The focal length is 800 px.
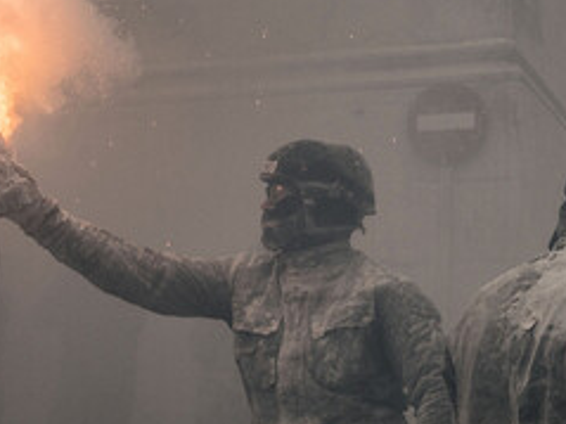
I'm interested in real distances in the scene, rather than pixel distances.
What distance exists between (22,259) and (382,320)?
743 cm

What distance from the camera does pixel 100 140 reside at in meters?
9.90

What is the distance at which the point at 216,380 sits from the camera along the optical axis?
7.13 meters

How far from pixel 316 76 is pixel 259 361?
20.1 ft

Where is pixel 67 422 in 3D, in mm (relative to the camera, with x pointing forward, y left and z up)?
(7577, 2007, -1974)

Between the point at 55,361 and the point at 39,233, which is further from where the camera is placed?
the point at 55,361

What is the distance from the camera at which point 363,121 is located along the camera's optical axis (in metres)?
8.70

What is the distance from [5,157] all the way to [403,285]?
1.67 meters

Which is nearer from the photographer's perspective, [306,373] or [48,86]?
[306,373]

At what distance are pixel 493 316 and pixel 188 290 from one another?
1.43 meters

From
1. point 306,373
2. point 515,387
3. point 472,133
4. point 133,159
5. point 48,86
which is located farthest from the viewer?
point 133,159

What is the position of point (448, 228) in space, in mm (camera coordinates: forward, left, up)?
(8399, -1751, -177)

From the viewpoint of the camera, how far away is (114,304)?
8087 millimetres

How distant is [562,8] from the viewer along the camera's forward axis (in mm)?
11124

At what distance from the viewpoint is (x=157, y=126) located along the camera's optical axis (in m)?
9.64

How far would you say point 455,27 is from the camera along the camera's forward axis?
27.8 feet

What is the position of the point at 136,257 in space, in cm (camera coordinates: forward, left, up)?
(329, 59, -18)

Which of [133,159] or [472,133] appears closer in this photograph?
[472,133]

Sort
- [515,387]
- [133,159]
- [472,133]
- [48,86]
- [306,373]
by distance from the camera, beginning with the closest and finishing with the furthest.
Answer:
[515,387], [306,373], [48,86], [472,133], [133,159]

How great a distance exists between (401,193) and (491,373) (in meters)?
6.28

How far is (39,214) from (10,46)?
7.87ft

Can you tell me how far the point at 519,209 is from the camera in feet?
27.0

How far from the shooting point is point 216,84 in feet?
30.8
